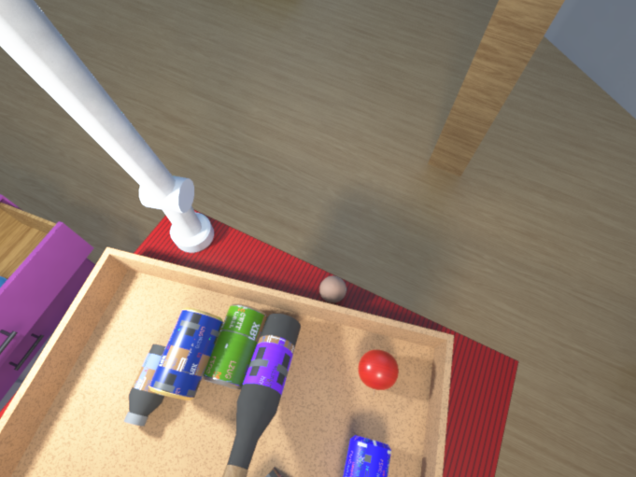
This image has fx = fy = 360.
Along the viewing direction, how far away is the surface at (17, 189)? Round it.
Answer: 190 cm from the camera.
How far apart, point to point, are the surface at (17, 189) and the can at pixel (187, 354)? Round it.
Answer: It's about 194 cm.
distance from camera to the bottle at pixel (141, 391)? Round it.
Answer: 56 cm from the camera.
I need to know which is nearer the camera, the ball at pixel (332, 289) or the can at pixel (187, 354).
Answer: That would be the can.
